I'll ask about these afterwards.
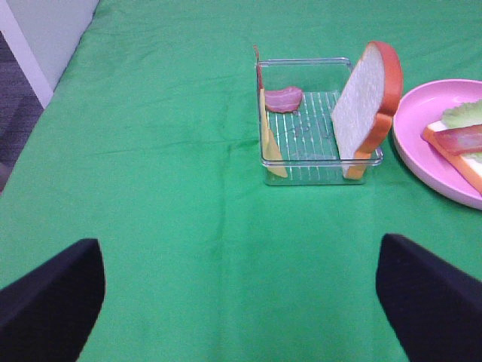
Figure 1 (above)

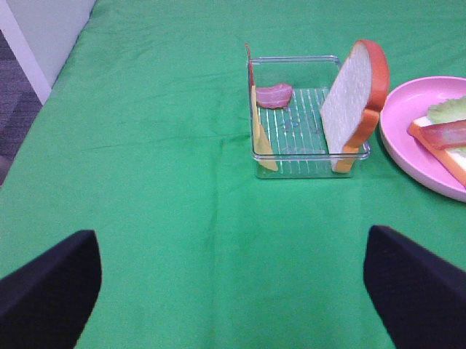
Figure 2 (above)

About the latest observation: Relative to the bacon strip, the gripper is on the left.
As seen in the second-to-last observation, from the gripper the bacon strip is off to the right.
